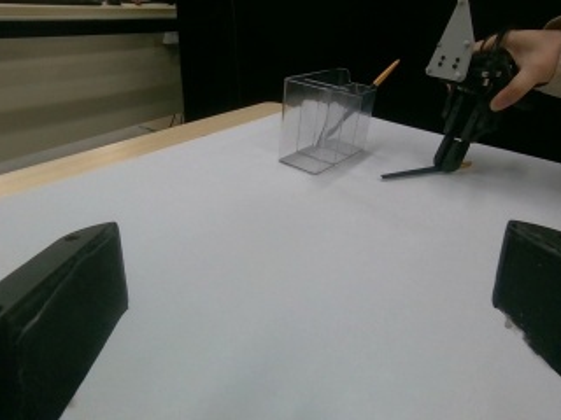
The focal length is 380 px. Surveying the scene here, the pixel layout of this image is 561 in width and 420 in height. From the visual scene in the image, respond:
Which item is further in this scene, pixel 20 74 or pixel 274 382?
pixel 20 74

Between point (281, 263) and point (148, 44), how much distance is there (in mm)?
1713

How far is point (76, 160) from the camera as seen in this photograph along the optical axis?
1.549ft

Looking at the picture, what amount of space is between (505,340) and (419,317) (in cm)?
5.5

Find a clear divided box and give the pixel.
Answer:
(326, 121)

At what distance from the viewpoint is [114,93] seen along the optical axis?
1.641 metres

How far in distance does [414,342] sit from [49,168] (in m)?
0.437

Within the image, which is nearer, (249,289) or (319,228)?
(249,289)

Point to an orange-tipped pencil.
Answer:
[384, 72]

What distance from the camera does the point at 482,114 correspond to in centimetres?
43.8

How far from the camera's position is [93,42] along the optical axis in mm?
1479

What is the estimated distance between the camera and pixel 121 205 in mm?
349

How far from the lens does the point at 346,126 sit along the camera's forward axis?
1.510 ft

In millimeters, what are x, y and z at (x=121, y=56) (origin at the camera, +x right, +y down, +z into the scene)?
(-683, -660, 1605)

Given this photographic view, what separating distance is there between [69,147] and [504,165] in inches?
61.97

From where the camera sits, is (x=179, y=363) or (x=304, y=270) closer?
(x=179, y=363)

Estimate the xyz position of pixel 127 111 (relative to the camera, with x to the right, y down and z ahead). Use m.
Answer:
(-0.709, -0.458, 1.728)

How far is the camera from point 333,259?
312mm

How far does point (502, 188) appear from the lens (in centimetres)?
46.3
